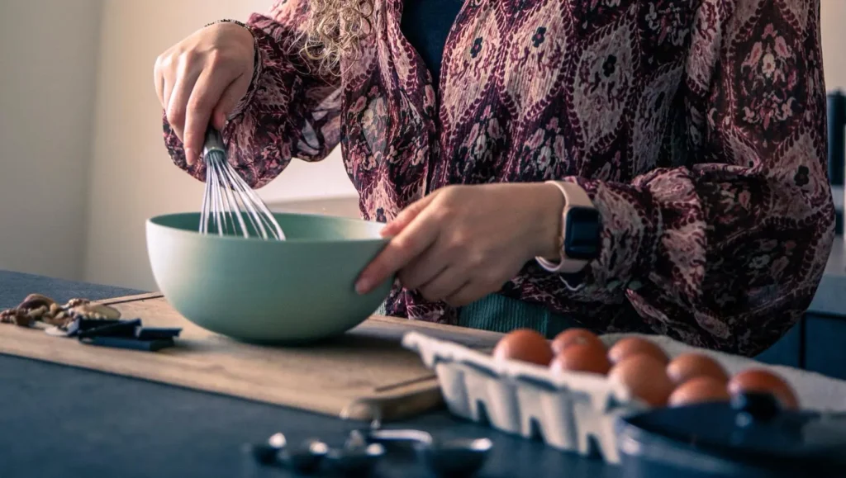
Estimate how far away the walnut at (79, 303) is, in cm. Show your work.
Opposite edges: (65, 305), (91, 301)
True span: about 2.3 cm
Apparent span = sqrt((91 - 65)^2 + (305 - 301)^2) = 26 px
Focal length: about 950 px
Distance from the camera = focal length * true span / apparent span = 950 * 2.3 / 26 = 84.0 cm
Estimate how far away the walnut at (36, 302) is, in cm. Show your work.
Opposite edges: (19, 303), (55, 303)
True span: about 3.1 cm
Apparent span = 55 - 19 = 36 px
Distance from the camera = focal length * true span / apparent span = 950 * 3.1 / 36 = 81.8 cm
